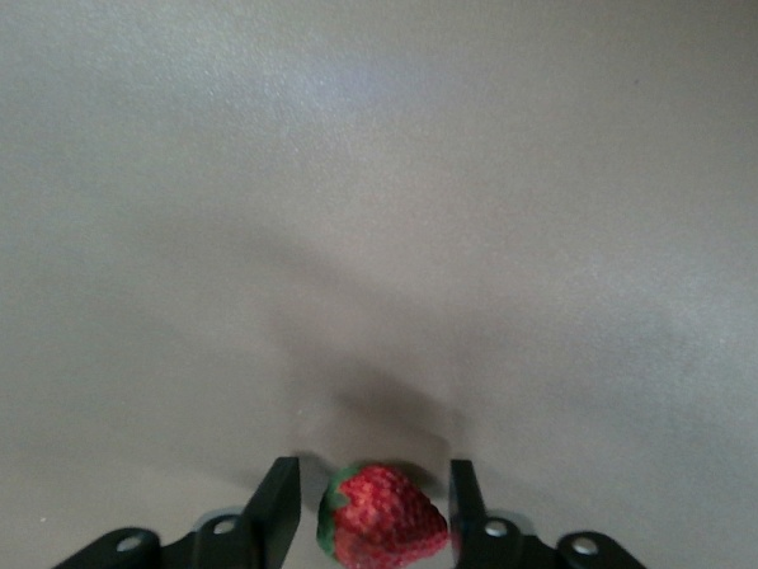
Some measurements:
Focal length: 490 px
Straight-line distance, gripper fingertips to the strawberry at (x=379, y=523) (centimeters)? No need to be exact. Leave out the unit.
2
